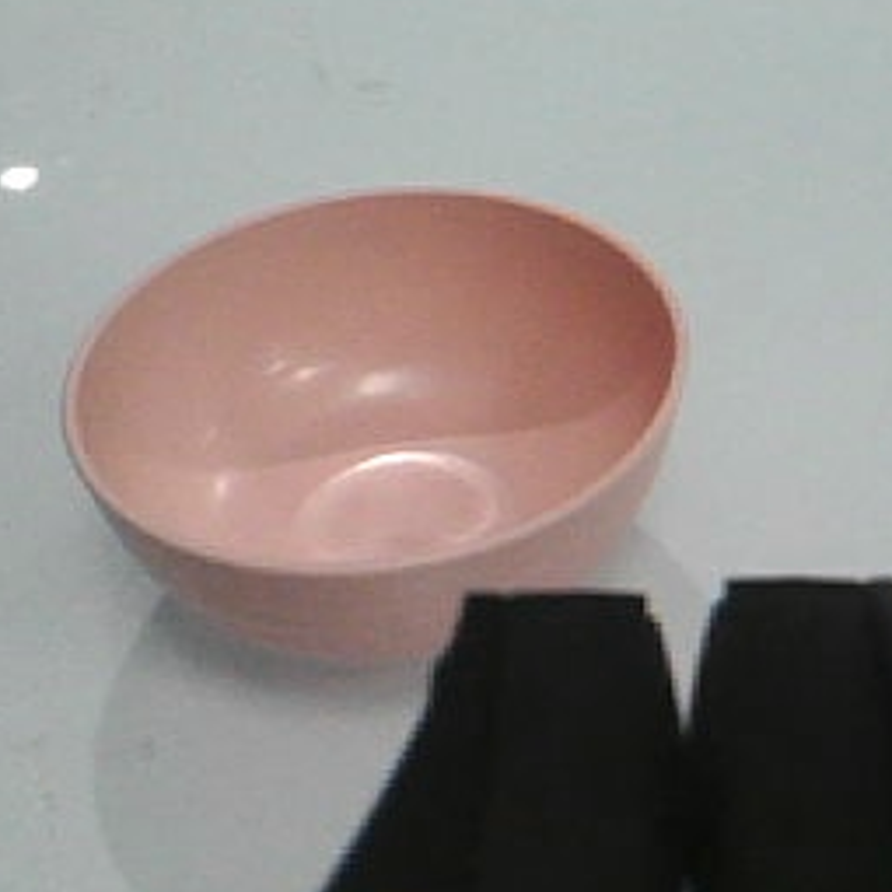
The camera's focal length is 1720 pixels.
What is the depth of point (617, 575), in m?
0.407
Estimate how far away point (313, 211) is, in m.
0.432
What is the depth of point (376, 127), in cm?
58.0
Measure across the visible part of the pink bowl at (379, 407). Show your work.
True span ≈ 13.3 cm
Opposite edges: (128, 539), (659, 280)
Span in pixels = √((659 − 128)² + (539 − 280)²) = 591 px
